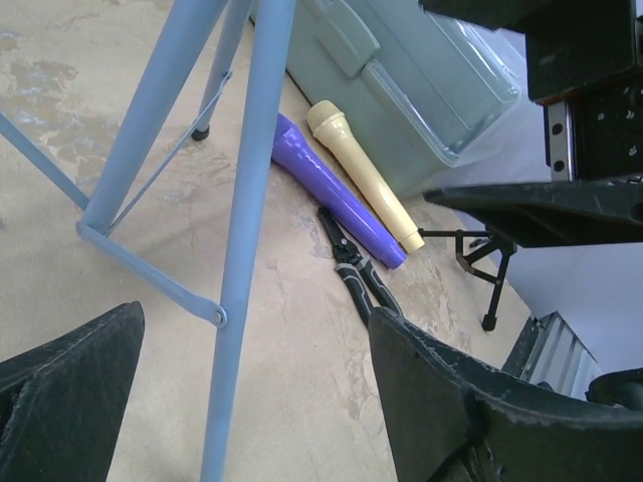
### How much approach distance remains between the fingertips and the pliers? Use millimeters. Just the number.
227

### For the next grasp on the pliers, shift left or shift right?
right

